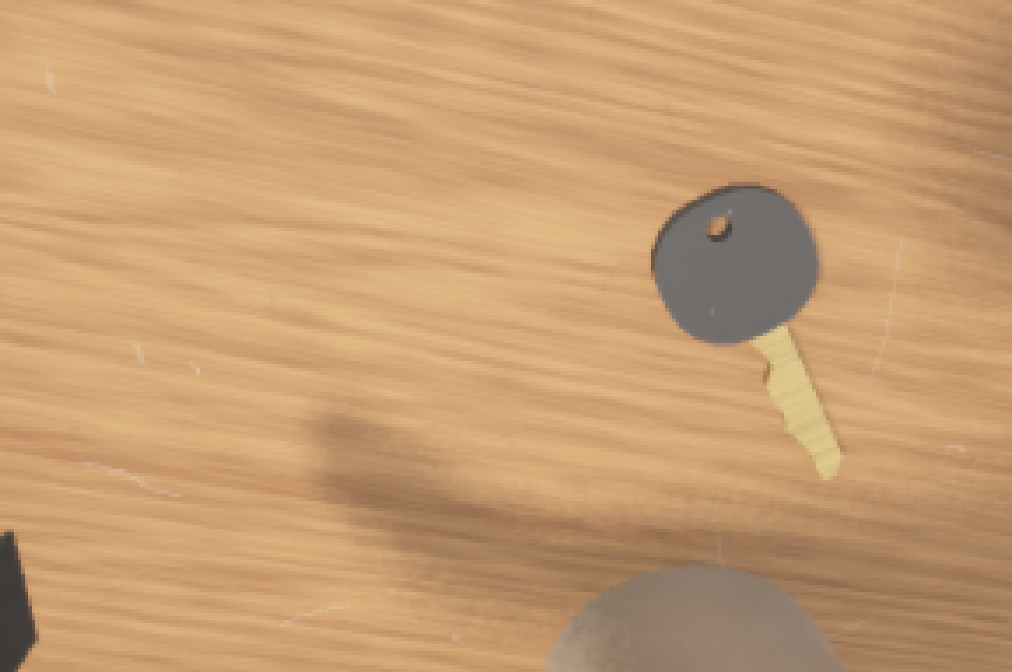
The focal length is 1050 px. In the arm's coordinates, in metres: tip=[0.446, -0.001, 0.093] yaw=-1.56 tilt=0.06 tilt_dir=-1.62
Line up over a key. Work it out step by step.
Key: at (747, 292)
Spot straight below the gripper: (510, 330)
Offset right in the picture ≈ 0.037 m
Offset up in the picture ≈ 0.008 m
Picture right, in the arm's axes = (cos(yaw), sin(yaw)) = (cos(-1.56), sin(-1.56)) = (0.011, -1.000)
Picture up, in the arm's axes = (-sin(yaw), cos(yaw)) = (1.000, 0.011)
Move = offset right × picture right + offset up × picture up = 0.037 × (0.011, -1.000) + 0.008 × (1.000, 0.011) = (0.008, -0.037) m
Goal = tip + move = (0.446, -0.001) + (0.008, -0.037) = (0.454, -0.038) m
Distance to move = √(0.008² + (-0.037)²) = 0.038 m
Lined up before moving (within 0.02 m)? 0.038 ≥ 0.02, so no
